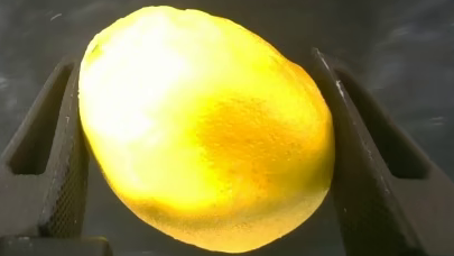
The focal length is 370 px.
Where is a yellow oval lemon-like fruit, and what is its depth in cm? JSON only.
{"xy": [206, 120], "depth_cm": 8.4}
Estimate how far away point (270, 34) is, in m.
0.175
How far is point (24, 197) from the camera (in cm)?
7.6
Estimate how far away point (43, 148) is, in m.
0.096
